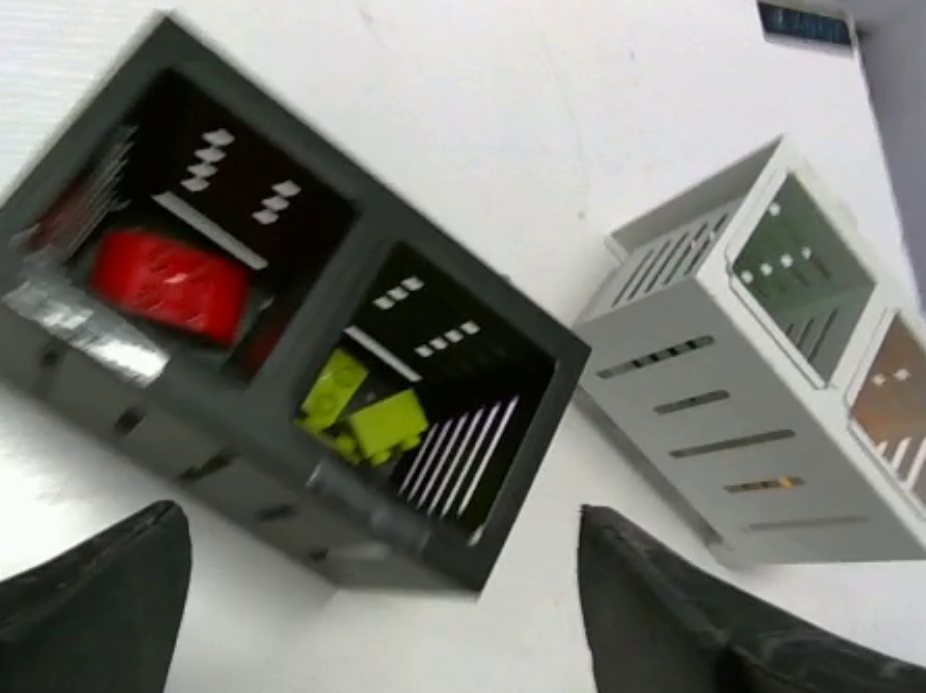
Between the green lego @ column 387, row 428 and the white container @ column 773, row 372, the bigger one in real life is the white container.
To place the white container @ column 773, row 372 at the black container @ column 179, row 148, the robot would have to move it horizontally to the left in the image.
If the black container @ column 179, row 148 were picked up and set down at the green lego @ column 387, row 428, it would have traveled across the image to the right.
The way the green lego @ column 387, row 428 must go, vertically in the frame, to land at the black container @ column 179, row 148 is up.
